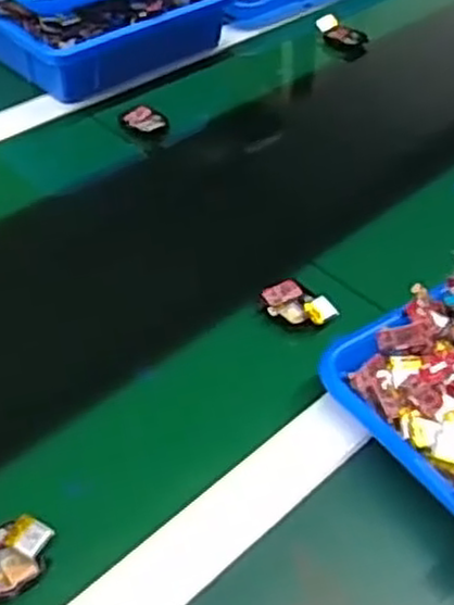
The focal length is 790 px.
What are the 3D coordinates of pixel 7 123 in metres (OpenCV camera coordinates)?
(-0.214, -0.175, 0.752)

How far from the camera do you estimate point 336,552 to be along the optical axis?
1.495 feet

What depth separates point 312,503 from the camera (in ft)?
1.548

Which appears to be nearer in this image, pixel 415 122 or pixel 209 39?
pixel 209 39

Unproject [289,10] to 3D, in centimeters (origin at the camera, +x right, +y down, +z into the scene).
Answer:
(7.9, -36.7, 97.1)

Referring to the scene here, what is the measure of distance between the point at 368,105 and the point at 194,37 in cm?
154.8

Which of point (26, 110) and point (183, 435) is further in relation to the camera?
point (26, 110)

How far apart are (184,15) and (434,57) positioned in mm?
1388

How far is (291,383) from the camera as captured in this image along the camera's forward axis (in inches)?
21.16

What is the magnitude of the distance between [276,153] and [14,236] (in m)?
1.341

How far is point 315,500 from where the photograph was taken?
47.4 cm

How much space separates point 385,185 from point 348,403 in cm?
191.6

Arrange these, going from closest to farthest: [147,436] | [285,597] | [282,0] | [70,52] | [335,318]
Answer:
[285,597] < [147,436] < [335,318] < [70,52] < [282,0]

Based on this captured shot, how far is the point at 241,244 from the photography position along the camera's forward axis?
62.79 inches

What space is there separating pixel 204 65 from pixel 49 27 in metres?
0.192

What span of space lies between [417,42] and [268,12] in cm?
123.4

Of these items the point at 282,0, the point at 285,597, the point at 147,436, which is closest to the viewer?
the point at 285,597

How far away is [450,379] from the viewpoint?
0.497 meters

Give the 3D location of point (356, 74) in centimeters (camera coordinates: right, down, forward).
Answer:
(38.0, -66.8, 228.4)

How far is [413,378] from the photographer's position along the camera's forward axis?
1.660 ft

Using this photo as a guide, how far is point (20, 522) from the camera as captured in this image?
43.9 centimetres

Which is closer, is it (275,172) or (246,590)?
(246,590)

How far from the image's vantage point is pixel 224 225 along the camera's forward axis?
1.496 meters
